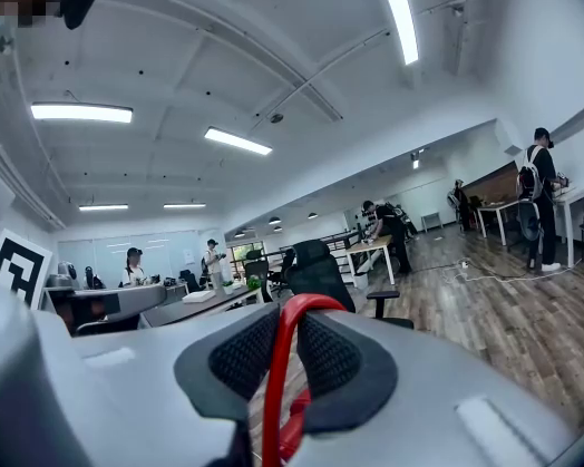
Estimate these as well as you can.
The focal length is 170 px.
[INFO] farther target (pixel <307, 280>, pixel <330, 116>): Pixel <330, 116>
[INFO] pixel <159, 119> depth value: 2.1 m
[INFO] depth to pixel <275, 103>: 2.6 m
[INFO] pixel <157, 163> compared to pixel <363, 86>, nearer: Pixel <363, 86>
[INFO] pixel <357, 169> camera range: 3.1 m
[INFO] pixel <357, 169> ↔ pixel <307, 280> distance: 2.8 m
[INFO] est. distance pixel <159, 119> to pixel <330, 116>: 3.3 m
